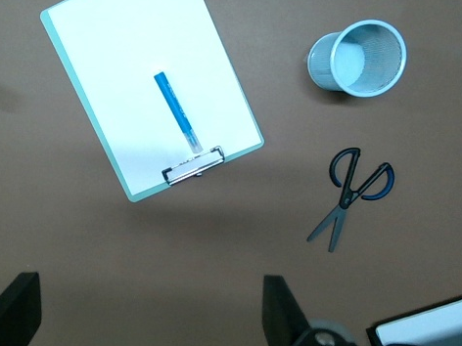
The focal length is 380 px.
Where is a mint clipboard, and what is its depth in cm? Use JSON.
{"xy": [130, 28], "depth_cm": 54.0}
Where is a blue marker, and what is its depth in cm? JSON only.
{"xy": [178, 111], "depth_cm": 54.6}
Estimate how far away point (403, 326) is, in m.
0.57
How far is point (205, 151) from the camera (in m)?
0.56
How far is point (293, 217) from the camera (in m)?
0.57
